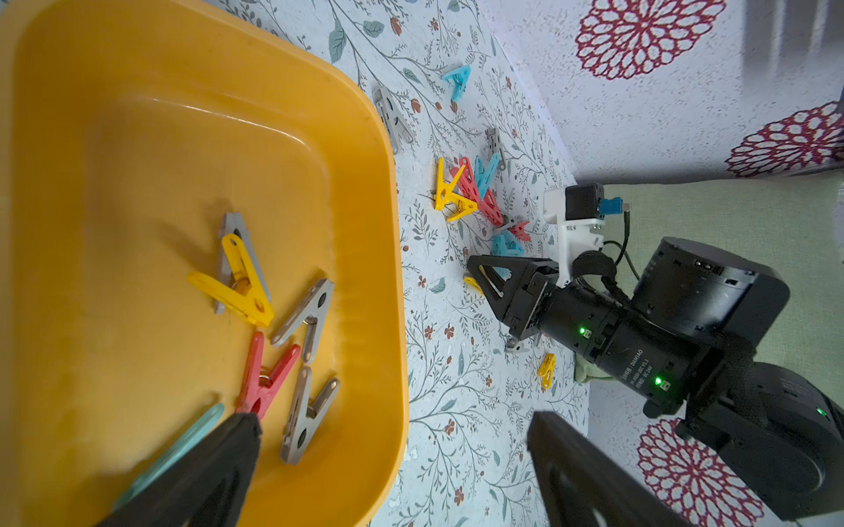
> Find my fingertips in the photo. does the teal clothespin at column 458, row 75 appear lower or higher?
higher
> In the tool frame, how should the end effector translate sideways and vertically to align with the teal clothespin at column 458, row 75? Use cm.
right by 7.4 cm / up by 11.7 cm
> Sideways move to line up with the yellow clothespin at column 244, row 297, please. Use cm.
left by 8.8 cm
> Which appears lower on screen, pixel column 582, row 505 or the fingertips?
pixel column 582, row 505
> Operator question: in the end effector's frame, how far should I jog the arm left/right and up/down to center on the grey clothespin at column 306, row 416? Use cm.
left by 6.4 cm / down by 9.2 cm
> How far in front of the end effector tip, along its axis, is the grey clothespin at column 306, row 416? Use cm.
about 7.3 cm
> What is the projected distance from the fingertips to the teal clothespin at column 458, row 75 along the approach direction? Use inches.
about 14.4 in
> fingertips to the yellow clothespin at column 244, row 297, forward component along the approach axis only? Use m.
about 0.079 m
